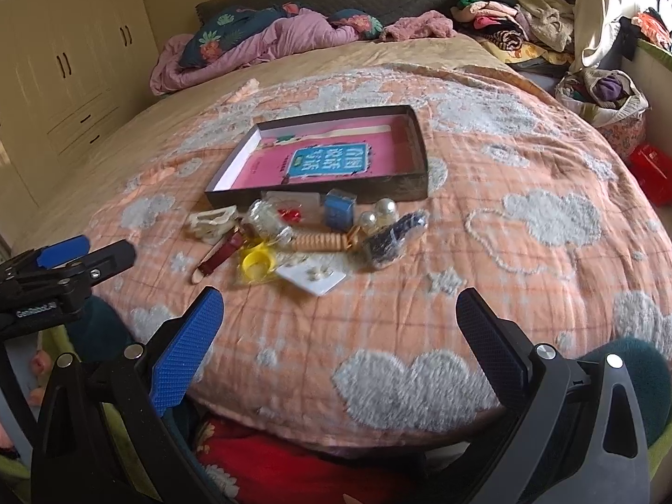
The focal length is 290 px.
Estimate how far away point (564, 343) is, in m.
0.181
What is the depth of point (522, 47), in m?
1.198
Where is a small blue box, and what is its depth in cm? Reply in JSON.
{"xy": [340, 208], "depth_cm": 30.8}
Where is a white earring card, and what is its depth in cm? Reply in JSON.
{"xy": [315, 275], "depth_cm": 27.4}
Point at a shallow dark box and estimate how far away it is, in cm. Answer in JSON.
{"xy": [413, 184], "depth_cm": 32.7}
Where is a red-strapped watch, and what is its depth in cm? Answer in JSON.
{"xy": [218, 256], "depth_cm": 31.1}
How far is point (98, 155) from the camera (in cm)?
93.9
